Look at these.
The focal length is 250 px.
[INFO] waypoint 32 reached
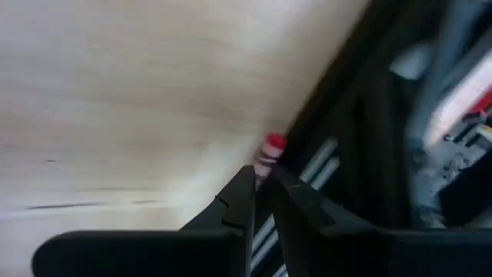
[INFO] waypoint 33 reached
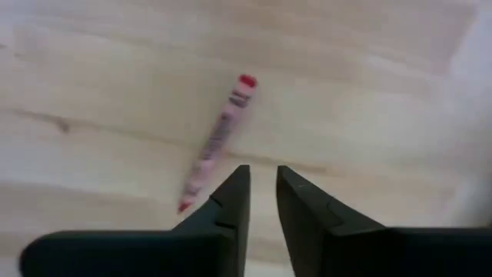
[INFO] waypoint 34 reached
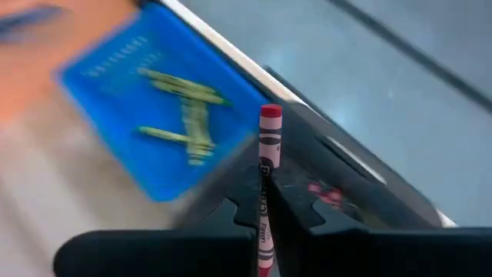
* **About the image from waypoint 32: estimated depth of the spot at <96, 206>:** 3.8 inches
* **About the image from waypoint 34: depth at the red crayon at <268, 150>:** 4.1 inches
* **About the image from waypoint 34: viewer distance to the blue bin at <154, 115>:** 10.2 inches
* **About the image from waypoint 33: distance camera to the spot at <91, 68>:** 4.8 inches
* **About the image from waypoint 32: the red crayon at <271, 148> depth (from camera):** 4.5 inches
